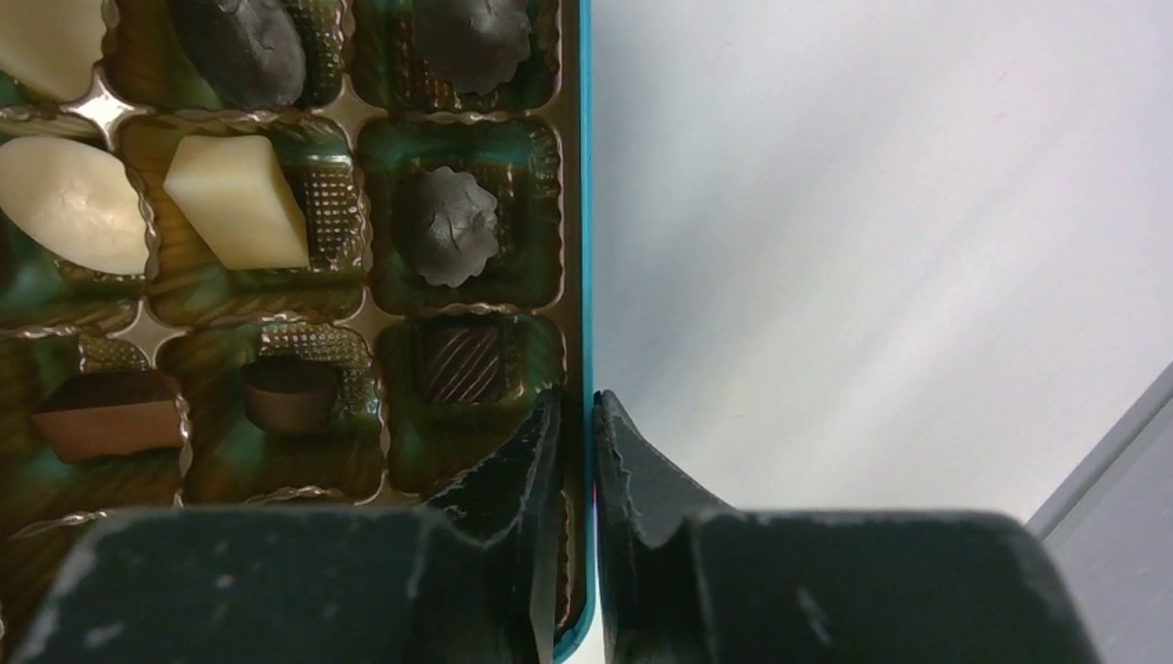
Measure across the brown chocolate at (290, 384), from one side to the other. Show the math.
True size ~ 2.1 cm
Edges: (290, 357), (290, 435)
Size in the image = 435 - 357 = 78 px
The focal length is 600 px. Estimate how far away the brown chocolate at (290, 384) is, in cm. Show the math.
Distance from the camera = focal length * true size / size in the image = 600 * 2.1 / 78 = 16.2 cm
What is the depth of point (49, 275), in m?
0.14
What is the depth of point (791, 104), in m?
0.19
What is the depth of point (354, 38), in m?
0.14
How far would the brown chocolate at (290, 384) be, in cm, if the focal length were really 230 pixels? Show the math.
Distance from the camera = focal length * true size / size in the image = 230 * 2.1 / 78 = 6.2 cm
